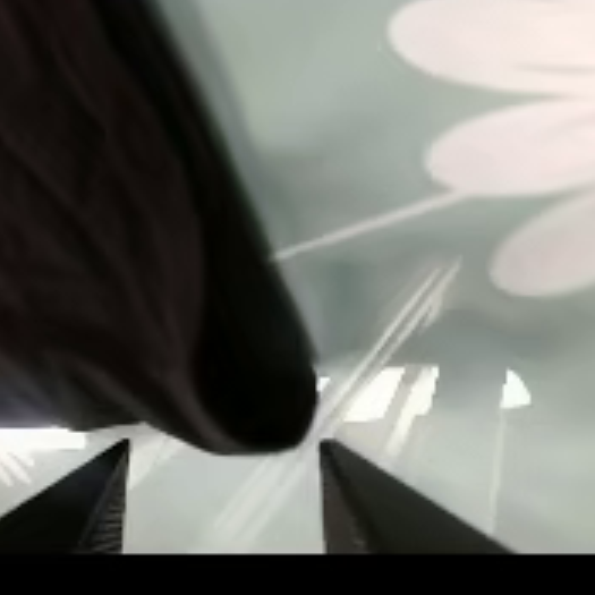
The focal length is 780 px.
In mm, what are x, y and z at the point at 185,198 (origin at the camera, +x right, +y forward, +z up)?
(-26, 182, 23)

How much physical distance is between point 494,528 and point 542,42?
0.122 m

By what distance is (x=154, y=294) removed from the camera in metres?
0.205

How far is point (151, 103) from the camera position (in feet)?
0.565

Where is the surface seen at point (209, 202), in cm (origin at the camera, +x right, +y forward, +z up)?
(-2.1, 18.1, 2.2)

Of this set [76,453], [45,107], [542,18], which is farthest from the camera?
[76,453]

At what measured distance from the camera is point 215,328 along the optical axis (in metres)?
0.200

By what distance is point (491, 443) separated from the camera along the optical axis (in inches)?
7.15

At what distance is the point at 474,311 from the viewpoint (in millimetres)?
162

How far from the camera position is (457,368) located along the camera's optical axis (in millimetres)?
173

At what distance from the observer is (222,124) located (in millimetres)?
166

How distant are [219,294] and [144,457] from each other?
109 millimetres

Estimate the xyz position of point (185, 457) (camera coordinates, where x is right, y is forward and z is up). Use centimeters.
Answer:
(-3.8, 26.3, -5.5)

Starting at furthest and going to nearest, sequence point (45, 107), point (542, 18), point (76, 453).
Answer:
point (76, 453), point (45, 107), point (542, 18)

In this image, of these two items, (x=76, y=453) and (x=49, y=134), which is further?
(x=76, y=453)

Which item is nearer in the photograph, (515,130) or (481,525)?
(515,130)

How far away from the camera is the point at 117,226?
0.200 m

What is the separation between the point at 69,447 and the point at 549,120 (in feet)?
0.770

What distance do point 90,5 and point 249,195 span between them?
5.3 centimetres

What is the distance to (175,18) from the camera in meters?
0.156

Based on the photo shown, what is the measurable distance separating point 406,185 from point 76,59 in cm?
8.2

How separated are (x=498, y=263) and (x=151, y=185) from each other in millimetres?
83

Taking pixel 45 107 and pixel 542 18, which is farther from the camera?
pixel 45 107
